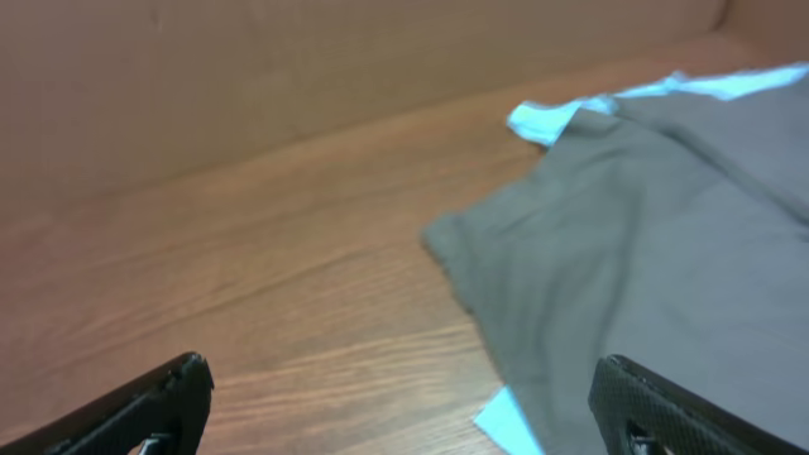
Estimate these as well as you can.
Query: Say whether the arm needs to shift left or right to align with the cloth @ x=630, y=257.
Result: Easy: right.
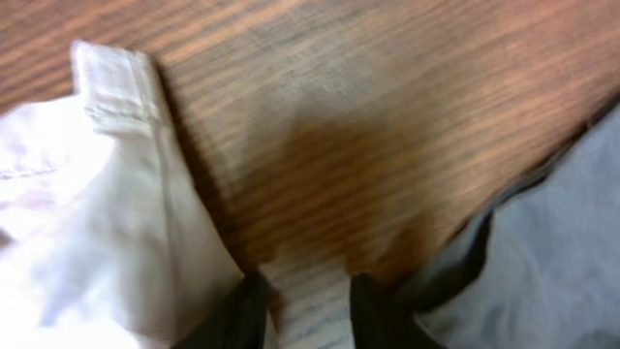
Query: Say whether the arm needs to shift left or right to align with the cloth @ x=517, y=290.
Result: Easy: right.
